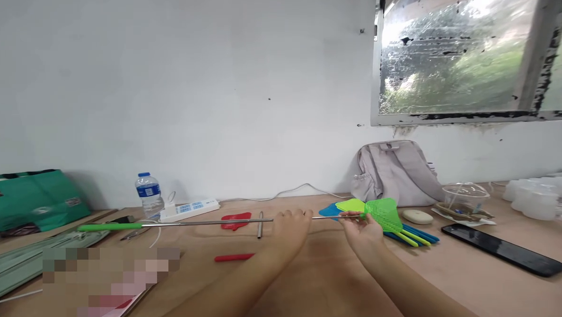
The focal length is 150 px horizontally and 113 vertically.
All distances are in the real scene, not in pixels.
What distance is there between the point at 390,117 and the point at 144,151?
1200 mm

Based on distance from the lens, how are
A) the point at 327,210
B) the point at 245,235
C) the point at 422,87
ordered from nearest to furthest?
1. the point at 245,235
2. the point at 327,210
3. the point at 422,87

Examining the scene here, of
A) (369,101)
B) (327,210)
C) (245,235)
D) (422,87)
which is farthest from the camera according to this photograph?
(422,87)

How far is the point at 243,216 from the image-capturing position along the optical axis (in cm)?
56.9

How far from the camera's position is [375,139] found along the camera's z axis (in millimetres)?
719

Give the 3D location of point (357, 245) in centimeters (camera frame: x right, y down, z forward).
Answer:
(13.5, 20.3, 25.5)

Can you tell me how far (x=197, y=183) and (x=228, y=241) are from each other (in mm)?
415

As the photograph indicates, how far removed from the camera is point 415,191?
574mm

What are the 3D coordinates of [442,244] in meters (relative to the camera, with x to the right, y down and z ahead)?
(0.409, 0.288, 0.353)

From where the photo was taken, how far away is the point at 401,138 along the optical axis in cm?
74.0

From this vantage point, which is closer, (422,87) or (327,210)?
(327,210)

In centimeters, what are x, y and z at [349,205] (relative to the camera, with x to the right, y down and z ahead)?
(27.2, 24.6, 57.6)

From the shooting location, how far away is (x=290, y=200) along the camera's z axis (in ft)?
2.306

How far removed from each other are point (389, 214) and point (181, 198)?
0.850m

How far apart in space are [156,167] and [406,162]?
44.09 inches

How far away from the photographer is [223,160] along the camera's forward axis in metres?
0.685

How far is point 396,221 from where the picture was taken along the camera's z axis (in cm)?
36.5

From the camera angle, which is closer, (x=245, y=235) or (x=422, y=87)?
(x=245, y=235)

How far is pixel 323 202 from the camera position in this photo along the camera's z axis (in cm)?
63.1

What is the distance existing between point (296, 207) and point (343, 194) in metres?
0.263

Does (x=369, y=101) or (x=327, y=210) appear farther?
(x=369, y=101)

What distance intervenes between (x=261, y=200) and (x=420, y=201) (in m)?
0.662

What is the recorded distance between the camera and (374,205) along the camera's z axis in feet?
1.203
